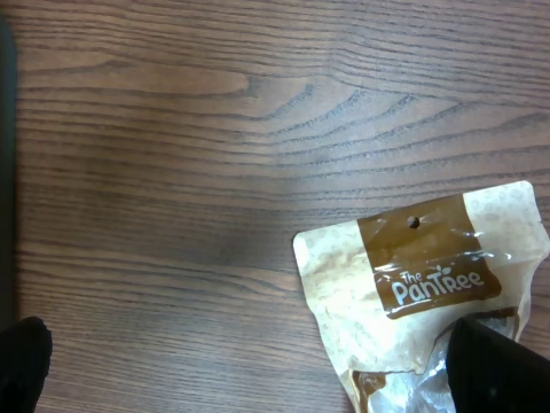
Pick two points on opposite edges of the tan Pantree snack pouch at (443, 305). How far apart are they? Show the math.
Actual span ≈ 14.6 cm
Opposite edges: (322, 335), (530, 284)
Span in the image = √((530 − 322)² + (335 − 284)²) = 214 px
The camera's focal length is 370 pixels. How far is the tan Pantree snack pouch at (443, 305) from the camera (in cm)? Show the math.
Depth = focal length × actual span ÷ span in the image = 370 × 14.6 ÷ 214 = 25.2 cm
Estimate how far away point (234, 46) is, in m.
0.227
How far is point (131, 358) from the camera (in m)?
0.263
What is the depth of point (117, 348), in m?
0.261
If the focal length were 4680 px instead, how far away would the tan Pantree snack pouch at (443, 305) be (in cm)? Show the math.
Depth = focal length × actual span ÷ span in the image = 4680 × 14.6 ÷ 214 = 319.3 cm
